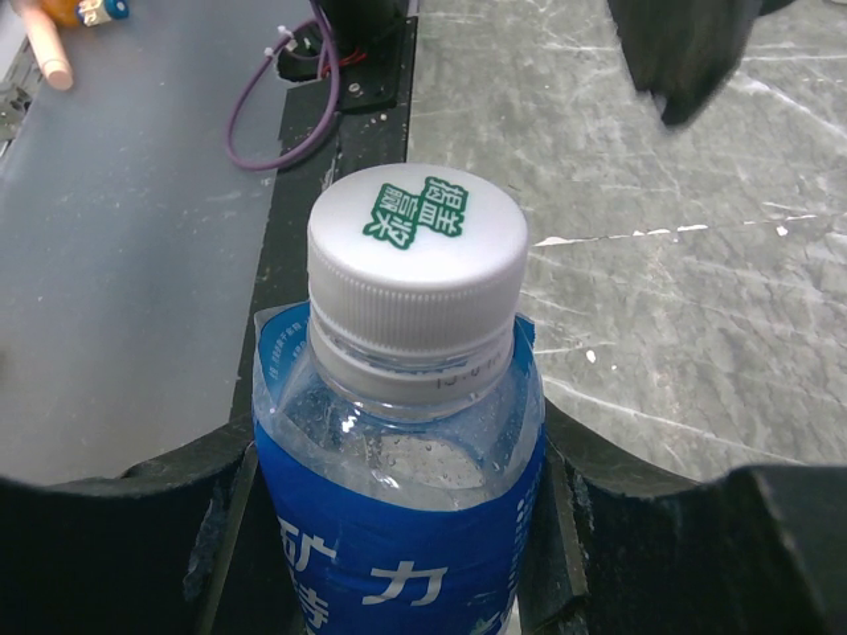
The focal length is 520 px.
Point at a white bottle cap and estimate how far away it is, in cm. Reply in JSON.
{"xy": [418, 248], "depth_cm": 6.0}
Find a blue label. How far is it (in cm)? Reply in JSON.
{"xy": [380, 568], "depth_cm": 7.6}
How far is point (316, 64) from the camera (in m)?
0.503
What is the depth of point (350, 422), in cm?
7.4
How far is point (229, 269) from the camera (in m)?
0.433
